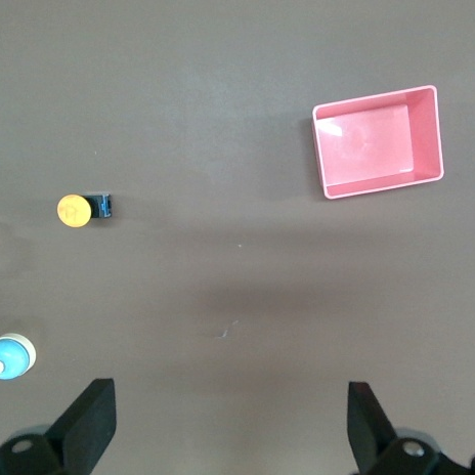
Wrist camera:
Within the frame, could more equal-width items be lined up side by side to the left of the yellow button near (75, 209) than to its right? No
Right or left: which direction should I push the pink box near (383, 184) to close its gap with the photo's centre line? Left
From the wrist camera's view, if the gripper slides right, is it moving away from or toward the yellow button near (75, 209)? Away from
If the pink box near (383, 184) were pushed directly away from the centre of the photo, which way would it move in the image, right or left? Right
